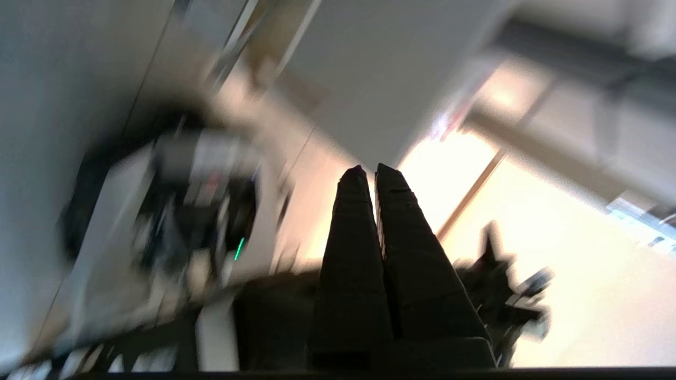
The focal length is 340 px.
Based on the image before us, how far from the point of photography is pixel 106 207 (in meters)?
0.732

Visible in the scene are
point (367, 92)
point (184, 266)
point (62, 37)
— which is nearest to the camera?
point (367, 92)

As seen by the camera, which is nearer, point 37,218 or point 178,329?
point 178,329

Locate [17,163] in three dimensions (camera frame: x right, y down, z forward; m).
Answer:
(-0.727, -0.072, 0.779)

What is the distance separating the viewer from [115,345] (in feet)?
1.394

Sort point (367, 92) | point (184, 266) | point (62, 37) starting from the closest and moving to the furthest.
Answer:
1. point (367, 92)
2. point (62, 37)
3. point (184, 266)

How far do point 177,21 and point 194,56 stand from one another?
8.5 centimetres

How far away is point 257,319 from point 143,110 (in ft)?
2.022

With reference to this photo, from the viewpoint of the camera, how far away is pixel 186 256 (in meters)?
0.933

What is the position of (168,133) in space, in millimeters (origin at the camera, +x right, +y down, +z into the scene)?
(-363, -132, 739)

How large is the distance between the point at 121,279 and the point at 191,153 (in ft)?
1.211

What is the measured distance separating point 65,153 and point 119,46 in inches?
11.92

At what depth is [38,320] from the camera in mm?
1037

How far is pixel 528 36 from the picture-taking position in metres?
0.644

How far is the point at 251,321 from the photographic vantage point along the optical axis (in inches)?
20.84

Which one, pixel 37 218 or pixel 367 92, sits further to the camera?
pixel 37 218

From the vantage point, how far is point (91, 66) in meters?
0.713

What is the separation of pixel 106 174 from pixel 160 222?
0.197 metres

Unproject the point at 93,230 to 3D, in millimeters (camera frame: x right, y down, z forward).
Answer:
(-535, 79, 751)

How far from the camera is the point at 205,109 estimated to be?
3.034 ft

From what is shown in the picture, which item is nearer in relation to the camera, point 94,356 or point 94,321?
point 94,356

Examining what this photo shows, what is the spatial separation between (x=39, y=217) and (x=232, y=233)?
1.565ft

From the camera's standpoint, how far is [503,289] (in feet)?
2.142
